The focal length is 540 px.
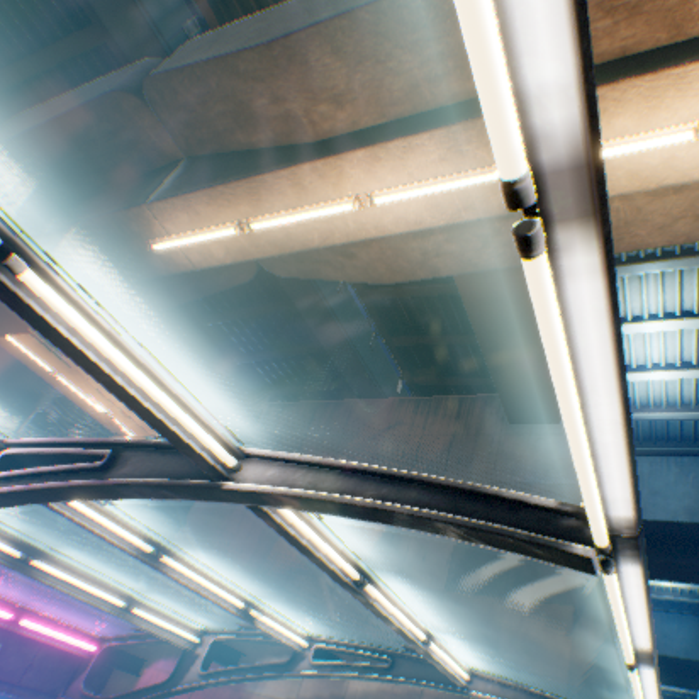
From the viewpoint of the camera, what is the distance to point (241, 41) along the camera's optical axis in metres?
9.55

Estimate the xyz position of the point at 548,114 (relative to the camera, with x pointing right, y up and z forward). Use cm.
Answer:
(53, 61, 146)

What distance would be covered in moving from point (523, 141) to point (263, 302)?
15717mm

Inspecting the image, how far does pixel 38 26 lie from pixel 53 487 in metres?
11.0

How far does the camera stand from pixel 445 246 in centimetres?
1001

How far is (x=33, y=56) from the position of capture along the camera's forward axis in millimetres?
13422

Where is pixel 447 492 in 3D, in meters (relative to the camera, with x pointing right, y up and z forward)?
(0.69, -1.02, 3.66)

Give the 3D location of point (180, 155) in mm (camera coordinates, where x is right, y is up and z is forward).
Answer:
(-3200, 3700, 11902)

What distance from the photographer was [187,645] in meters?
11.8

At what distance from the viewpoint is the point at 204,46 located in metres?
10.6

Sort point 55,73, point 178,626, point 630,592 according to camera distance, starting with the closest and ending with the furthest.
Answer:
point 630,592
point 178,626
point 55,73

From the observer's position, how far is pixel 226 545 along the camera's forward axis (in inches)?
635

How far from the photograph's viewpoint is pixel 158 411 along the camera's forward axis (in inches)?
168

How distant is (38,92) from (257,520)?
11.7 meters

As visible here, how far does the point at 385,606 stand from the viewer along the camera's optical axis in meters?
6.71

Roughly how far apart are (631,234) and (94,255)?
10600mm

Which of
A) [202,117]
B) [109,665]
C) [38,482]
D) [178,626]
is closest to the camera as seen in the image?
[38,482]

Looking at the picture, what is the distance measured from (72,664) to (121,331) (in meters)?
9.12

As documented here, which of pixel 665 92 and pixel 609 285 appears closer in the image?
pixel 609 285

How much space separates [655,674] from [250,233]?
9.21 meters

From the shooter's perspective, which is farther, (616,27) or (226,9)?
(226,9)

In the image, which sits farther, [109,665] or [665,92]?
[109,665]

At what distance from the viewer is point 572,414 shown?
2.14 meters
